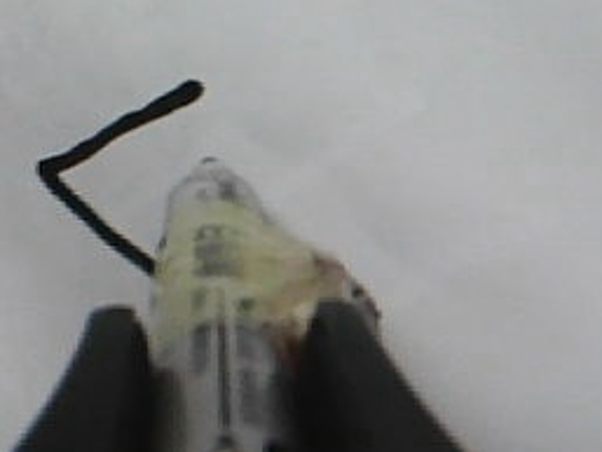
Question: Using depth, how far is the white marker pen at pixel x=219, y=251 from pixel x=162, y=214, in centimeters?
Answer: Around 9.8cm

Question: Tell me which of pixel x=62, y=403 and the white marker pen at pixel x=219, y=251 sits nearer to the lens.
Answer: Pixel x=62, y=403

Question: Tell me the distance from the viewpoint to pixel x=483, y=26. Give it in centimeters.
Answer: Around 19.2cm

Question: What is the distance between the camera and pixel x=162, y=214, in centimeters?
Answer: Around 22.3cm

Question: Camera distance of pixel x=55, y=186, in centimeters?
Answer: Around 23.2cm

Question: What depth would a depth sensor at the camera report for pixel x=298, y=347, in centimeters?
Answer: Around 11.0cm

